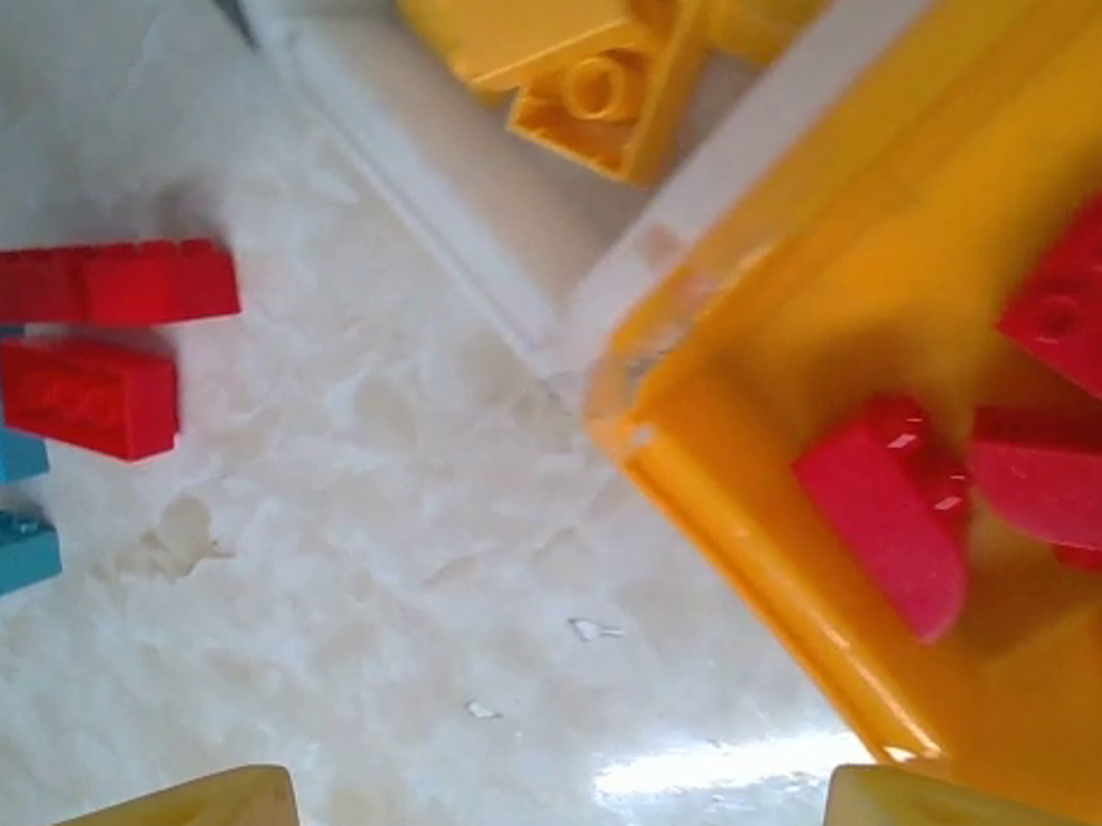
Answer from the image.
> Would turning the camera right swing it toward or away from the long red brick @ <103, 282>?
Away from.
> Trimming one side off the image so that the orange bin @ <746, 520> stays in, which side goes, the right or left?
Left.
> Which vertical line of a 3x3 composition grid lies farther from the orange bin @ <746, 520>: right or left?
Left.
